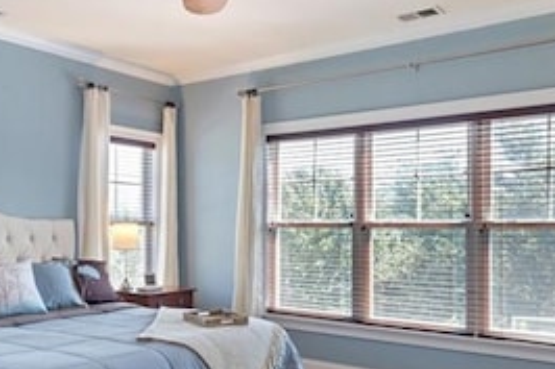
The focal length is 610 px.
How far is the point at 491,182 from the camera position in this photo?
4.80m

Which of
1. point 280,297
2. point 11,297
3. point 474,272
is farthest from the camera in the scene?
point 280,297

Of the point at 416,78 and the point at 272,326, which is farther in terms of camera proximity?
the point at 416,78

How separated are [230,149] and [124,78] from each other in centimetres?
122

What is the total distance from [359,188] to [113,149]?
2264 millimetres

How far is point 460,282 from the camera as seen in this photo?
16.0ft

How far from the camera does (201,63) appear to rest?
585 cm

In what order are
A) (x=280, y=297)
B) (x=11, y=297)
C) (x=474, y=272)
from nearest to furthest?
(x=11, y=297), (x=474, y=272), (x=280, y=297)

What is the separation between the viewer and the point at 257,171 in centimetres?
571

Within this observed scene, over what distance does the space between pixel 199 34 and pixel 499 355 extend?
327 centimetres

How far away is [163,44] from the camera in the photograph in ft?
17.0

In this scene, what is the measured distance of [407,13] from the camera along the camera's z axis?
476 cm

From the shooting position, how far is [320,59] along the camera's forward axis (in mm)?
5534

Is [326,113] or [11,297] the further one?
[326,113]

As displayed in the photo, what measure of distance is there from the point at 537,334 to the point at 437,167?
1375 mm

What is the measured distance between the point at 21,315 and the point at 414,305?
3.01 meters

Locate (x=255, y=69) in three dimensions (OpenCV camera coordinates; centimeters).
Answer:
(-24, -105, 586)

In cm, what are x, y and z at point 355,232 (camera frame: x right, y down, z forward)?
(62, 42, 533)

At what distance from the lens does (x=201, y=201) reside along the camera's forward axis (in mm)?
6103

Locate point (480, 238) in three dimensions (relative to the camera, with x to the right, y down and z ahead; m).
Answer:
(1.44, 0.41, 4.80)

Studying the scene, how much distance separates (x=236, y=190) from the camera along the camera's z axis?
19.2 ft

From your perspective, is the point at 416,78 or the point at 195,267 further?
the point at 195,267

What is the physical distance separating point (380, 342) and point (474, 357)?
71 cm
